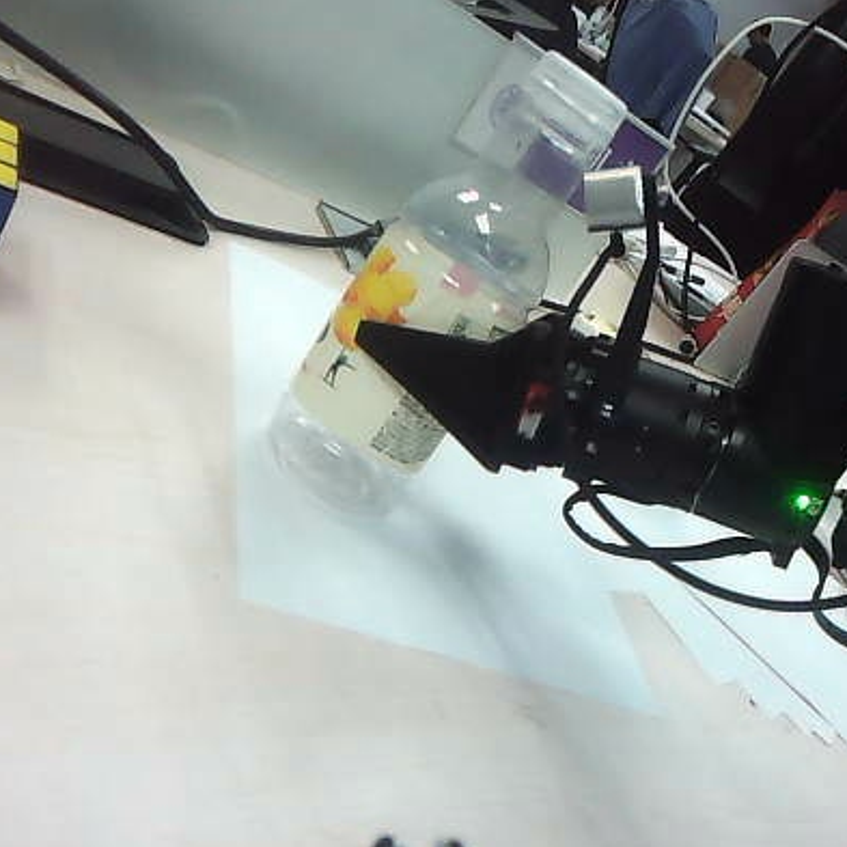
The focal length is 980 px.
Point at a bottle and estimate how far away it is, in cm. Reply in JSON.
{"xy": [460, 268], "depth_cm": 37.7}
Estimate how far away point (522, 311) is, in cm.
39.3
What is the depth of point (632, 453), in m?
0.385
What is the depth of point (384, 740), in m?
0.339
